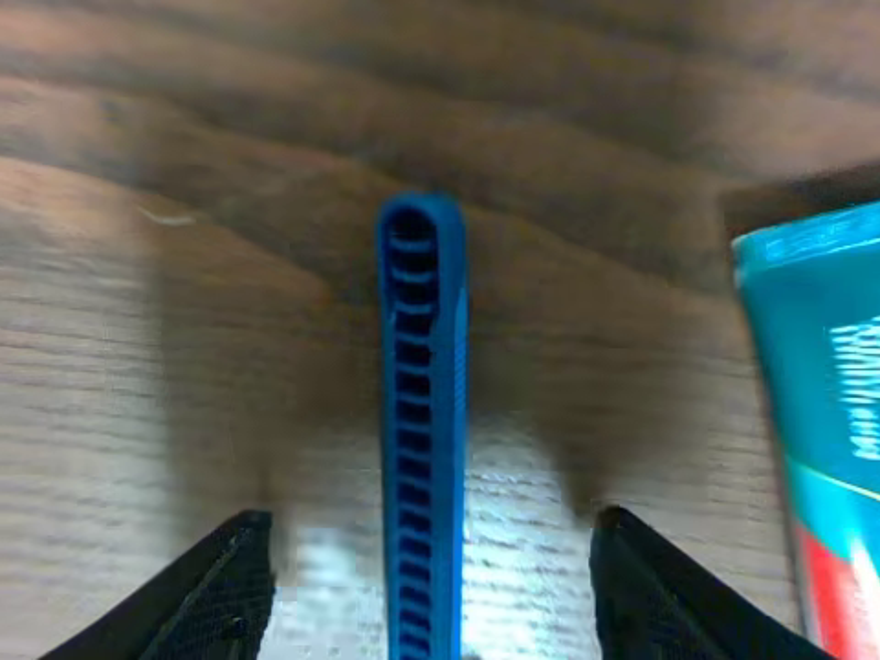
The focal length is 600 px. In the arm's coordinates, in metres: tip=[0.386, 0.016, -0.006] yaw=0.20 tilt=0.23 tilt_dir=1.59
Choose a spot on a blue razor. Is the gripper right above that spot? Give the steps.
Blue razor: pixel (422, 404)
Where the gripper would land: (412, 541)
Gap right in the picture ≈ 0.001 m
Gap up in the picture ≈ 0.022 m
Picture right, in the arm's axes = (cos(yaw), sin(yaw)) = (cos(0.20), sin(0.20)) = (0.980, 0.199)
Picture up, in the arm's axes = (-sin(yaw), cos(yaw)) = (-0.199, 0.980)
Move = gap right · picture right + gap up · picture up = 0.001 · (0.980, 0.199) + 0.022 · (-0.199, 0.980) = (-0.003, 0.022) m
Target = tip + move = (0.386, 0.016) + (-0.003, 0.022) = (0.383, 0.038) m
Length of the move = √((-0.003)² + 0.022²) = 0.022 m
Lined up (within 0.02 m)? 0.022 ≥ 0.02, so no
